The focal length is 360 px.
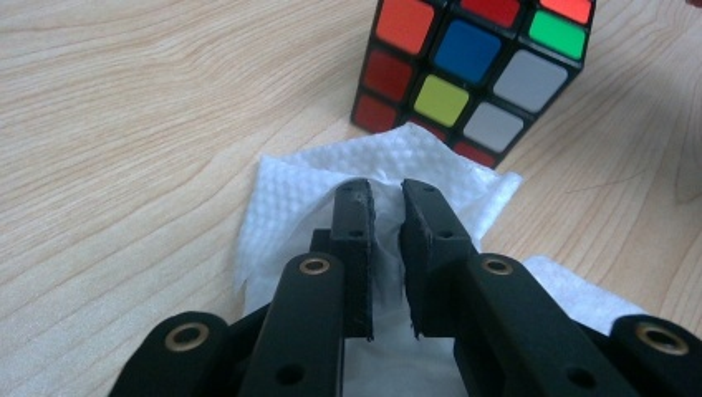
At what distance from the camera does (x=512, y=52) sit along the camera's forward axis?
0.103m

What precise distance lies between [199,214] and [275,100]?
0.055 m

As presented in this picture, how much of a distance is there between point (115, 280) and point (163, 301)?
1.5 cm

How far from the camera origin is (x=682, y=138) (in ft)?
0.569

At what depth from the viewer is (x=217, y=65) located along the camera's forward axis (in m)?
0.145

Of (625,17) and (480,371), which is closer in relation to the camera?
(480,371)

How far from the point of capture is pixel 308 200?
100 millimetres

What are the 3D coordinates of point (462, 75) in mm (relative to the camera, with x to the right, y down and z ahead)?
(35, -39, 114)

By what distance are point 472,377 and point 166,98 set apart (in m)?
0.132

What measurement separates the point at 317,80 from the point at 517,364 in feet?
0.427

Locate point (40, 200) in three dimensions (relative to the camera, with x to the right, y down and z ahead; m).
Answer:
(-0.092, 0.001, 0.105)

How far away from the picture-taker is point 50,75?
0.422 feet

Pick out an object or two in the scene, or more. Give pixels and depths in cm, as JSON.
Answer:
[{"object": "wipe", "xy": [288, 205], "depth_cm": 10.1}, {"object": "cube", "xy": [467, 70], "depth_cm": 11.2}]

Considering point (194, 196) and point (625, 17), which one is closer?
point (194, 196)

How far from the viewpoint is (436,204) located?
3.34 inches

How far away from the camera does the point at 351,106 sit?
0.146 meters

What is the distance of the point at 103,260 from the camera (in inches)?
3.93

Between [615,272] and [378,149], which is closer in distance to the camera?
[378,149]
